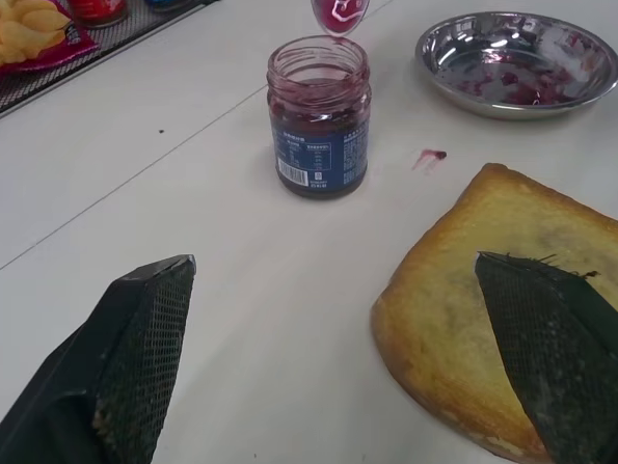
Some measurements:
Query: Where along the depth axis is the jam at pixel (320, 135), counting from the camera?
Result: That's 0.213 m.
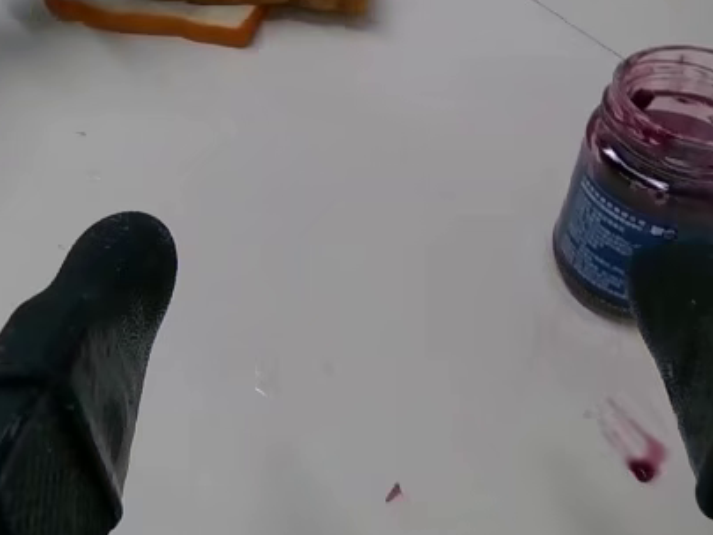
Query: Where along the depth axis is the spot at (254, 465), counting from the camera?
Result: That's 0.213 m.
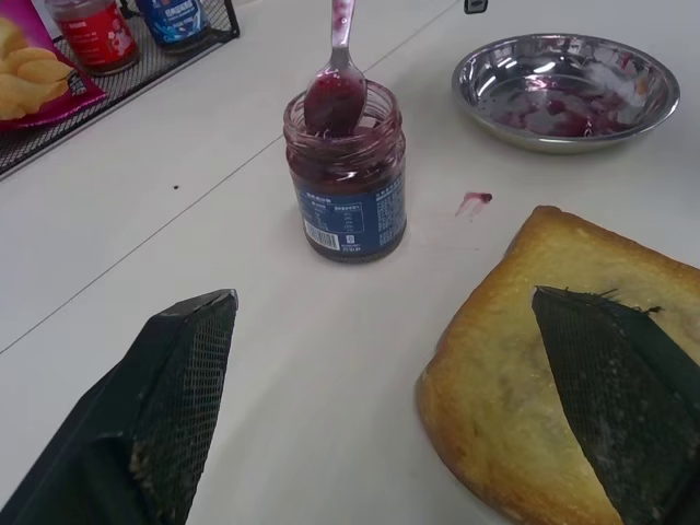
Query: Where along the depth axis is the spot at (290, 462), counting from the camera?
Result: That's 0.176 m.
